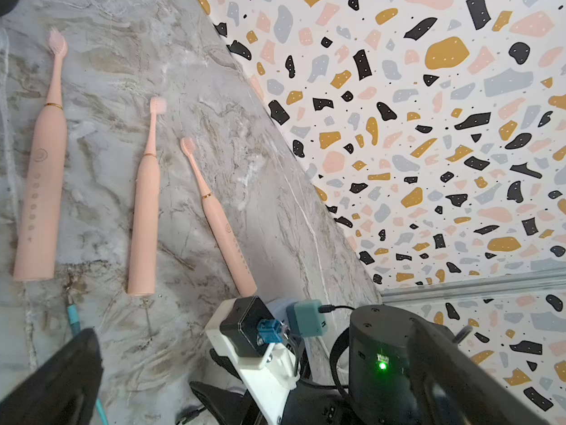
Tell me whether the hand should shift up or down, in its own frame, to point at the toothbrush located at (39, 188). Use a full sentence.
In the end effector's frame, the vertical direction toward the toothbrush located at (39, 188) is down.
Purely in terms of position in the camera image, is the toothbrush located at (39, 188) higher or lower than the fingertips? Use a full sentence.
In the camera image, the toothbrush located at (39, 188) appears higher than the fingertips.
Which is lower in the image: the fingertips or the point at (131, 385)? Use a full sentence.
The point at (131, 385) is lower in the image.
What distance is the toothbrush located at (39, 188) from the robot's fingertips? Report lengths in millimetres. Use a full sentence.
The toothbrush located at (39, 188) sits 215 millimetres from the gripper's fingertips.
